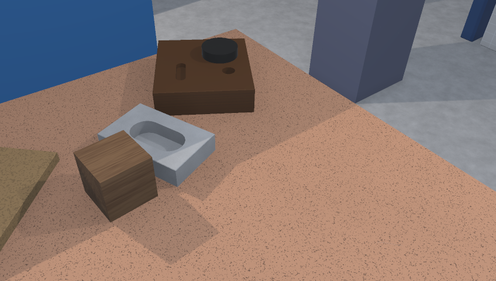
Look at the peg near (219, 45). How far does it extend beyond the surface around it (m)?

0.012 m.

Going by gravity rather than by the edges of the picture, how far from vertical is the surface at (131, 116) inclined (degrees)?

90 degrees.

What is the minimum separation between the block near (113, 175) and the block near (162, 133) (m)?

0.004 m.

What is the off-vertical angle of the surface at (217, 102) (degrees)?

0 degrees.

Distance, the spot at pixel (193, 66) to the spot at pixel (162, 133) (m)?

0.104 m.

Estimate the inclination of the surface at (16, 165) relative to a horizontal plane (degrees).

0 degrees.

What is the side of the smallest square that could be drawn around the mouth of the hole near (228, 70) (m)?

0.015 m.

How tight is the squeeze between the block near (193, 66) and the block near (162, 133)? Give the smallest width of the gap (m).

0.011 m.

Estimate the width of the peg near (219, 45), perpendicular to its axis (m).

0.044 m.

